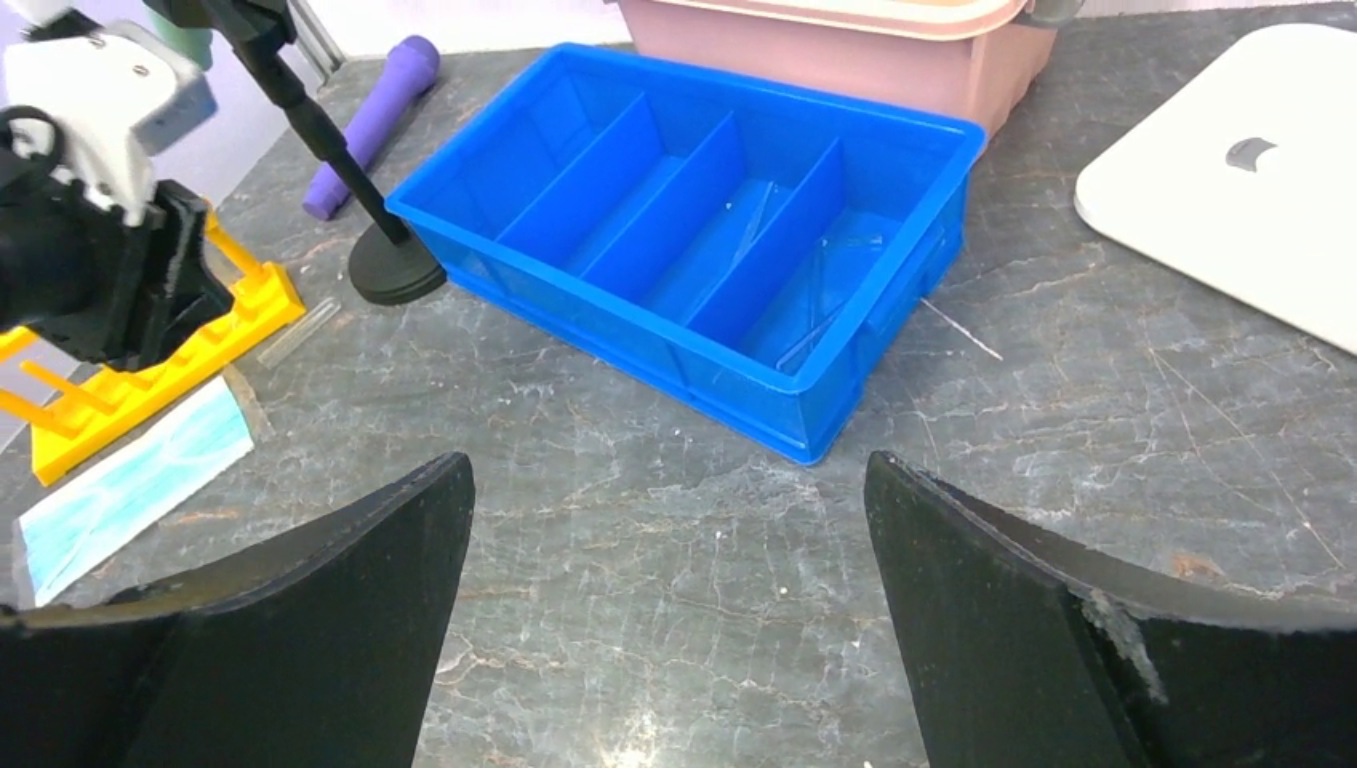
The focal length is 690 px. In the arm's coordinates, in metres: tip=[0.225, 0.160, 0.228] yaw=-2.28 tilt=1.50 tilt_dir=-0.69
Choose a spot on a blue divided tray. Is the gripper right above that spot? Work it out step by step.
Blue divided tray: at (700, 215)
Where the gripper would land: (794, 682)
Gap right in the picture ~ -0.034 m
Gap up in the picture ~ 0.311 m
Picture right, in the arm's axes = (cos(yaw), sin(yaw)) = (cos(-2.28), sin(-2.28)) = (-0.651, -0.759)
Picture up, in the arm's axes = (-sin(yaw), cos(yaw)) = (0.759, -0.651)
Move = gap right * picture right + gap up * picture up = -0.034 * (-0.651, -0.759) + 0.311 * (0.759, -0.651) = (0.258, -0.177) m
Target = tip + move = (0.225, 0.160) + (0.258, -0.177) = (0.483, -0.017) m
Length of the move = sqrt(0.258**2 + (-0.177)**2) = 0.313 m
Lined up (within 0.02 m)? 0.313 >= 0.02, so no
